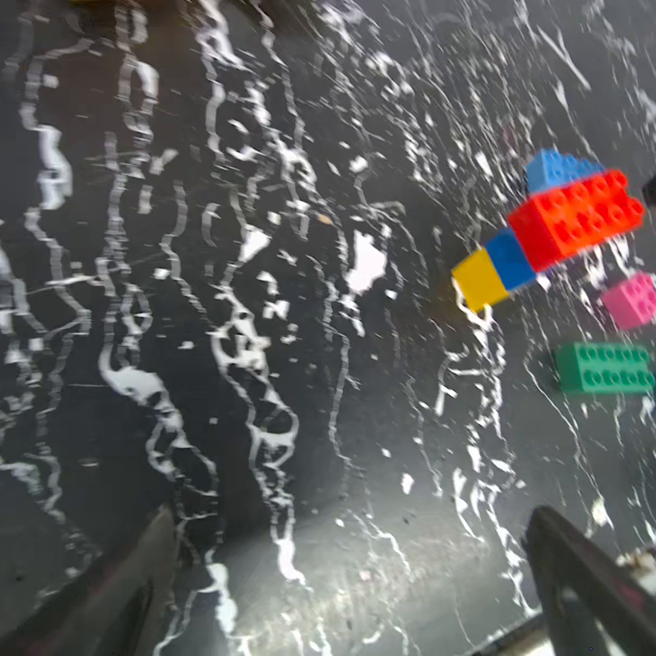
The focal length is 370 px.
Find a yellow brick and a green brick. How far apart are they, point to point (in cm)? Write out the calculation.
Yellow brick: pixel (477, 276), depth ~ 24.5 cm
Green brick: pixel (597, 367), depth ~ 25.5 cm
Gap across the image ~ 10.5 cm
Depth gap = 25.5 - 24.5 = 1.0 cm
Distance = sqrt(gap across the image**2 + depth gap**2) = sqrt(10.5**2 + 1.0**2) = 10.5 cm
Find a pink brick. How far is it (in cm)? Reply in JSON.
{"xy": [634, 302], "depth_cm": 28.3}
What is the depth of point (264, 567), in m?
0.18
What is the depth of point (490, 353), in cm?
25.5
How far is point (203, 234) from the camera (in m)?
0.22
